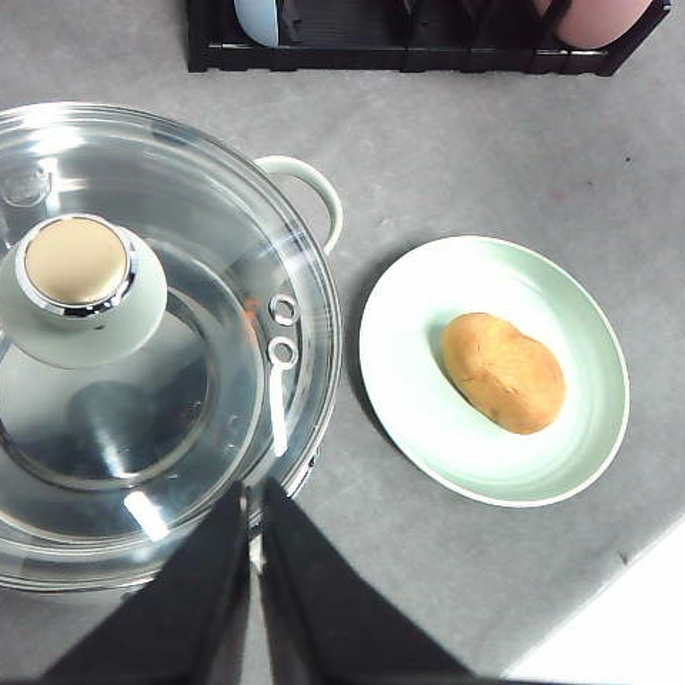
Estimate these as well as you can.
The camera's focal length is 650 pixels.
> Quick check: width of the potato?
Around 2.4 in.
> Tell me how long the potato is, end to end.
Around 3.7 in.
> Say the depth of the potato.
Around 17.6 in.
